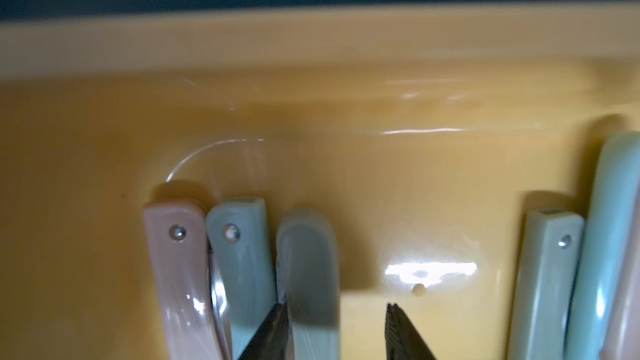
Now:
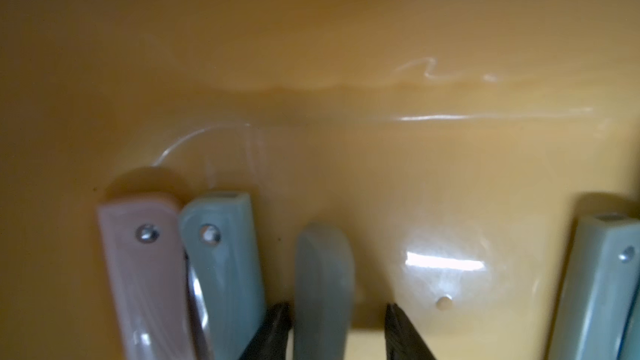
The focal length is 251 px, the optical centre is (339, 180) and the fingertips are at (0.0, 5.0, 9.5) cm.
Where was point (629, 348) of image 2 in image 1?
[574, 322]
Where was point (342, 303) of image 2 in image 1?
[333, 291]
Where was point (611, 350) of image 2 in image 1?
[560, 324]
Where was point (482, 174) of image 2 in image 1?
[445, 178]
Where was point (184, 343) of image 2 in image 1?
[207, 325]
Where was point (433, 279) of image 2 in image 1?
[409, 269]
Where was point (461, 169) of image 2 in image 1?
[428, 175]
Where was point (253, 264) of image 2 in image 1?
[265, 258]
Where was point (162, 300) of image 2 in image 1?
[189, 288]
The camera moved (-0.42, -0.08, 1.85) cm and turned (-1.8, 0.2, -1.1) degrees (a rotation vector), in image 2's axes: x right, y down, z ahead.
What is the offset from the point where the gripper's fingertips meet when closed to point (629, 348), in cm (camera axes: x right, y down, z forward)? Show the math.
In image 1: (574, 322)
Lens distortion: small
Without the rotation = (574, 322) rotated by (1.8, -0.2, 1.1) degrees = (566, 316)
Parallax in x = 566 − 629 = -63 px
Pixels from centre = 566 − 339 = 227 px
Depth = (focal length × move right − pixels from centre × move ahead) / parallax = (251 × (-0.42) − 227 × 1.85) / (-63) = (-105.42 − 419.95) / (-63) = -525.37 / (-63) = 8.3 cm
Right of the camera ≈ 9.7 cm
Down from the camera ≈ 5.2 cm
From the fingertips = (right, down, depth) − fingertips = (9.7, 5.2, 8.3) − (0.0, 5.0, 9.5) = (9.7, 0.2, -1.2) cm
Between the fingers? no
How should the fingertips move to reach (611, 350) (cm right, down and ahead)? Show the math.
In image 1: (560, 324)
Lens distortion: small
Without the rotation = (560, 324) rotated by (1.8, -0.2, 1.1) degrees = (552, 317)
Parallax in x = 552 − 611 = -59 px
Pixels from centre = 552 − 339 = 213 px
Depth = (focal length × move right − pixels from centre × move ahead) / parallax = (251 × (-0.42) − 213 × 1.85) / (-59) = (-105.42 − 394.05) / (-59) = -499.47 / (-59) = 8.5 cm
Right of the camera ≈ 9.2 cm
Down from the camera ≈ 5.4 cm
From the fingertips = (right, down, depth) − fingertips = (9.2, 5.4, 8.5) − (0.0, 5.0, 9.5) = (9.2, 0.4, -1.0) cm
Between the fingers? no
